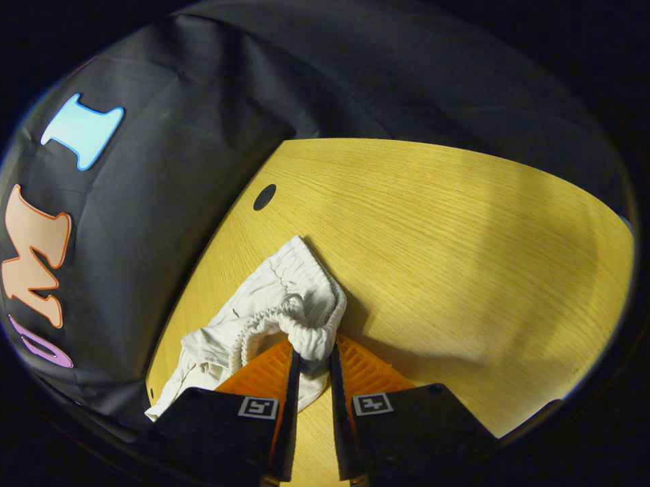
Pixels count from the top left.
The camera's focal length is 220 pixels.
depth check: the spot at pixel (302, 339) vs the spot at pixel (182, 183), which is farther spot at pixel (182, 183)
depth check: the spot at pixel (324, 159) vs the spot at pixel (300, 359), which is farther spot at pixel (324, 159)
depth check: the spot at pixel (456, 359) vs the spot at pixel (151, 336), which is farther spot at pixel (151, 336)
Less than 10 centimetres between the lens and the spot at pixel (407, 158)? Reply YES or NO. NO
